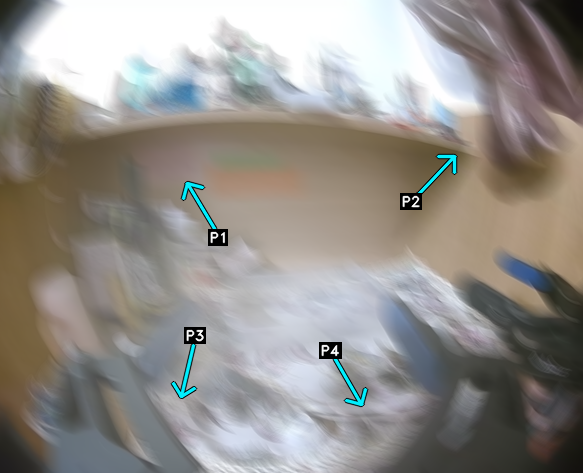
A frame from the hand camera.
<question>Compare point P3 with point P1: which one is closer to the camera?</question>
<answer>Point P3.</answer>
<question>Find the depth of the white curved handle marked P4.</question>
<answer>18.8 cm.</answer>
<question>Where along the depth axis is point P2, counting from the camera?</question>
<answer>38.7 cm.</answer>
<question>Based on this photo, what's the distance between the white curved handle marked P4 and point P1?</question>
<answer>50.1 cm.</answer>
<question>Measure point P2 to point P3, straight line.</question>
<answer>66.0 cm.</answer>
